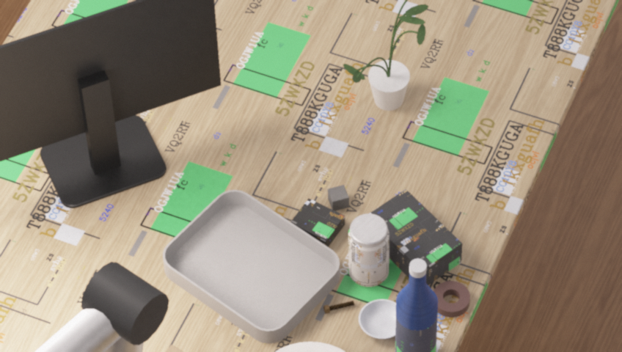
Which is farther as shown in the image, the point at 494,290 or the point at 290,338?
the point at 494,290

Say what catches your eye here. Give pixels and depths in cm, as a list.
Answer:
- cube (338, 198): 461.7 cm

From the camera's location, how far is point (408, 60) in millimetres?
4866

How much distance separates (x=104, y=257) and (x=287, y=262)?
354 millimetres

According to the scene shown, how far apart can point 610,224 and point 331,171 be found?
1035 millimetres

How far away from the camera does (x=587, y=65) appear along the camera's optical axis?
4.87 m

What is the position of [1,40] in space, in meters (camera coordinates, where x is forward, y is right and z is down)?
(5.868, -0.764, -0.334)

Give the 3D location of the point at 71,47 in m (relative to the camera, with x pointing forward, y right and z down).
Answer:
(4.417, -0.445, -0.239)

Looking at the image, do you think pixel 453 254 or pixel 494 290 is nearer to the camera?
pixel 453 254

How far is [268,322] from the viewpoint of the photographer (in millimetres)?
4484

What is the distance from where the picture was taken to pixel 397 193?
4.66m

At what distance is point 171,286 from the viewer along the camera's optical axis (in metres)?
4.54

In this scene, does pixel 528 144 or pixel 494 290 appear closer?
pixel 528 144

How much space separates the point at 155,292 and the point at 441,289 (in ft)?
2.48

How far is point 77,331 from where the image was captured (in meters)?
3.95

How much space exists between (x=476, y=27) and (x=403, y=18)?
0.37m

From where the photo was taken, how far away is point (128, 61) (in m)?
4.52

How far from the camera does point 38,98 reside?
4.49 meters
